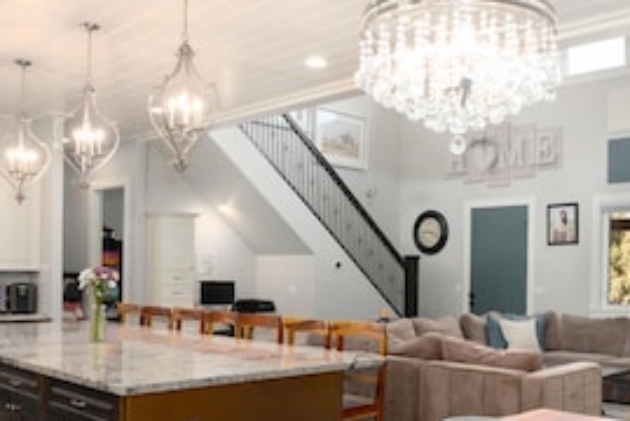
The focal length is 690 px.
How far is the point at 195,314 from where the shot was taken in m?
5.60

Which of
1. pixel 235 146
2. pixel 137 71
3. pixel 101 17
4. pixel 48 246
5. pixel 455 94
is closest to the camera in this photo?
pixel 455 94

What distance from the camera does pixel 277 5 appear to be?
4286 mm

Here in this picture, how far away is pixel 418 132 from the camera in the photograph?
11.2 m

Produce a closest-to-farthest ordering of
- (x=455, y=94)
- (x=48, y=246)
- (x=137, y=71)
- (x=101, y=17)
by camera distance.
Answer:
(x=455, y=94), (x=101, y=17), (x=137, y=71), (x=48, y=246)

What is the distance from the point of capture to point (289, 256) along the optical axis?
949cm

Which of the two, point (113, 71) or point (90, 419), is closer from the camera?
point (90, 419)

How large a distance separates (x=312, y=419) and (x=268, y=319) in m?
1.32

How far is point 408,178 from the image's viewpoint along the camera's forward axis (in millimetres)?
11386

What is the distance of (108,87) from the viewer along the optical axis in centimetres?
637

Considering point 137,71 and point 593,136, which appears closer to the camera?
point 137,71

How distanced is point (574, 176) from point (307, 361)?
671cm

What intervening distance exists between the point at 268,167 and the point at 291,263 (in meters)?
1.36

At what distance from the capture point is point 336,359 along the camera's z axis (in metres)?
3.62

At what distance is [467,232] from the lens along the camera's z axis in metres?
10.3

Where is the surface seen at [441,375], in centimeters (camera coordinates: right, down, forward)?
(93, 120, 485)

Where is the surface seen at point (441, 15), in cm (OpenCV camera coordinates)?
(45, -67, 245)

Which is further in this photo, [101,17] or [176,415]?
[101,17]

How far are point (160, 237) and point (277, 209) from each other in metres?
1.51

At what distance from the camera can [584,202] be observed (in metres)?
8.93

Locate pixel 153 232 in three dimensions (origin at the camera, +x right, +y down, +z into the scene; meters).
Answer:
(-1.97, 0.32, 8.99)

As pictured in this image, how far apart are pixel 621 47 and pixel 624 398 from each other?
4835 mm

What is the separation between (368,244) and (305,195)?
131cm
